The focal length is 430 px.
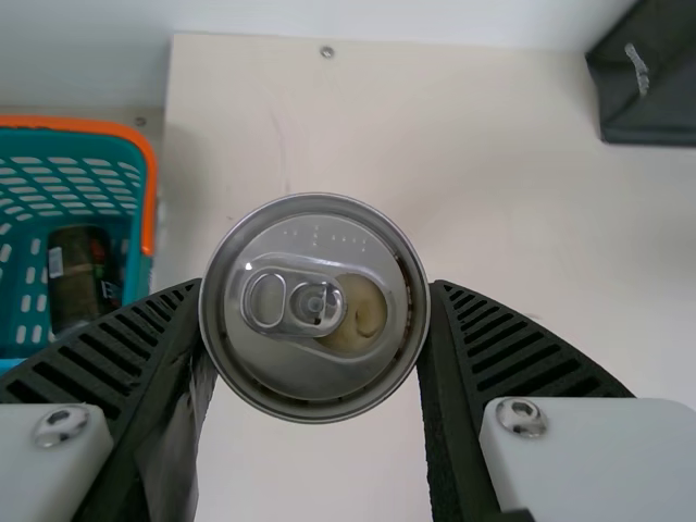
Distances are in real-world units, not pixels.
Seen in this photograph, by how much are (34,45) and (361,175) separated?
15.61 inches

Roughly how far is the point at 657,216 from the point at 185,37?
563 mm

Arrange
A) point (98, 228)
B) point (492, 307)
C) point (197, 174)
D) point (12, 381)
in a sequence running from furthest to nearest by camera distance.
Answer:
point (98, 228), point (197, 174), point (492, 307), point (12, 381)

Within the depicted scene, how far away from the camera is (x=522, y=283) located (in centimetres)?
43.2

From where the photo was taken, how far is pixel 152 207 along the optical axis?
35.1 cm

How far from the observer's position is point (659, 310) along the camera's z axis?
440mm

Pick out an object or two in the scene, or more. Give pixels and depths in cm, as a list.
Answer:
- dark can [82,273]: 46.0 cm

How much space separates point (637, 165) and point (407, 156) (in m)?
0.273

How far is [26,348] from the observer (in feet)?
1.625

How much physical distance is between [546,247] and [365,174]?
8.08 inches

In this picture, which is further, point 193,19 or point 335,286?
point 193,19

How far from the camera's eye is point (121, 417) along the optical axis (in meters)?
0.075

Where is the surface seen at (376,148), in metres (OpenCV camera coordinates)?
(0.031, -0.114, 0.455)

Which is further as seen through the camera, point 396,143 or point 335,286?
point 396,143

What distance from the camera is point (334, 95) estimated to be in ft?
1.533

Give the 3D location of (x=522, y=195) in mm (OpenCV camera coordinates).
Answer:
(189, -64, 459)

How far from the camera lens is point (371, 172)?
447 mm

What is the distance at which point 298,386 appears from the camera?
106 millimetres
